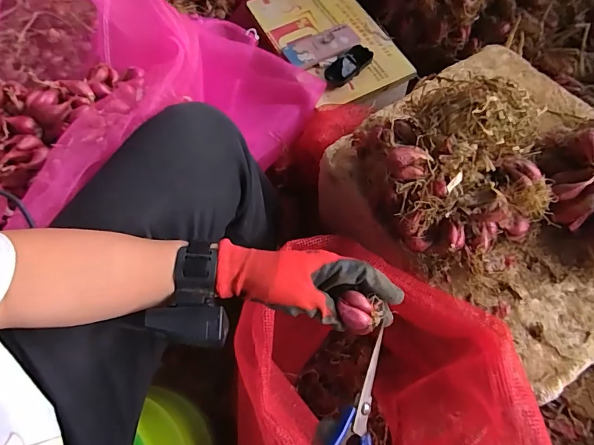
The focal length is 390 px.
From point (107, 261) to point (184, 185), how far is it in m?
0.102

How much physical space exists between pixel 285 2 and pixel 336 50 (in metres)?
0.224

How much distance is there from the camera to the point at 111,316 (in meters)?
0.361

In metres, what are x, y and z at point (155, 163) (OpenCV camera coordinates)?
(-0.141, -0.059, 0.395)

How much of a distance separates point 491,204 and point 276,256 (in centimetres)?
26.5

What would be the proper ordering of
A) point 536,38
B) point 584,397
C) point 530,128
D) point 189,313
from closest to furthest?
1. point 189,313
2. point 530,128
3. point 584,397
4. point 536,38

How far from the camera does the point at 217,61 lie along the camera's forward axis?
0.837 m

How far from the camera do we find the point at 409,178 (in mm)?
472

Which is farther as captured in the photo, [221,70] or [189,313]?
[221,70]

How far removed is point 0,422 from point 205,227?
23.5cm

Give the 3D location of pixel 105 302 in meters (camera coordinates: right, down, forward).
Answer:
(-0.167, 0.070, 0.346)

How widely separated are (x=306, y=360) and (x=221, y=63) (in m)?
0.627

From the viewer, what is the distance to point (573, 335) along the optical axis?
477 mm

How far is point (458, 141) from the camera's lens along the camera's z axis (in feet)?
1.519

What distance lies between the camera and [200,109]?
0.434m

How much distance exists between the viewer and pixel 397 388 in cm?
60.1

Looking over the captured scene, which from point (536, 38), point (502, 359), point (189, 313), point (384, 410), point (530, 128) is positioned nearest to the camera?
point (189, 313)

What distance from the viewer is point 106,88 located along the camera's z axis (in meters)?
0.574

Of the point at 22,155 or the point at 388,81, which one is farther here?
the point at 388,81

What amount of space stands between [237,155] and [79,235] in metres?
0.171

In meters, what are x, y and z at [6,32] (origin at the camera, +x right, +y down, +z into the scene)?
(-0.662, -0.433, 0.909)

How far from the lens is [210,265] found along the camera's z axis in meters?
0.362

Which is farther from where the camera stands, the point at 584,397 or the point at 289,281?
the point at 584,397
